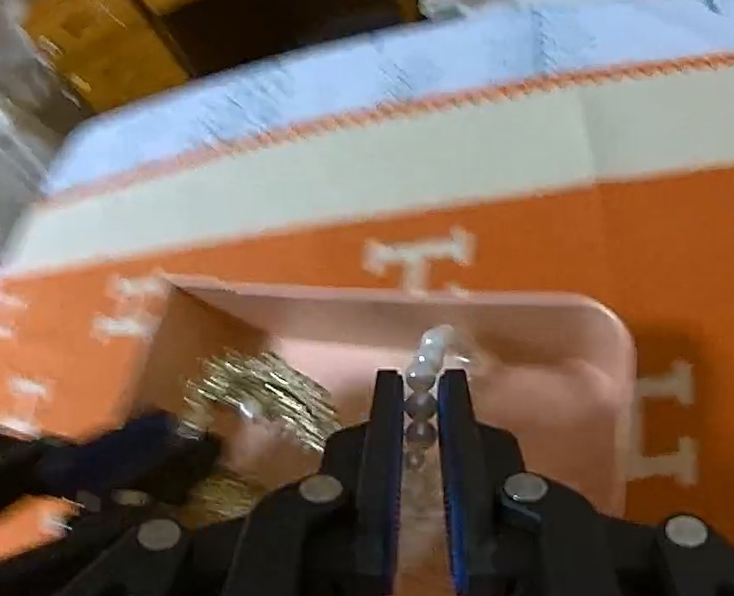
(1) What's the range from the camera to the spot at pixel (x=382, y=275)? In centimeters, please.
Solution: 23.3 centimetres.
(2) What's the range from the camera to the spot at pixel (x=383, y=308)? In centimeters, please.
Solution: 17.6 centimetres.
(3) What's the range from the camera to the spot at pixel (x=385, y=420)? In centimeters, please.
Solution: 10.5 centimetres.
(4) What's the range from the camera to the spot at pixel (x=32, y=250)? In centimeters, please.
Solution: 39.2 centimetres.
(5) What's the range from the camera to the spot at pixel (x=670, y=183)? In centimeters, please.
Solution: 19.5 centimetres.
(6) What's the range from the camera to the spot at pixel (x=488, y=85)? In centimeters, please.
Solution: 26.8 centimetres.
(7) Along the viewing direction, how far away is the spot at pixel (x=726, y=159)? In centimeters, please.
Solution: Estimated at 18.7 centimetres.
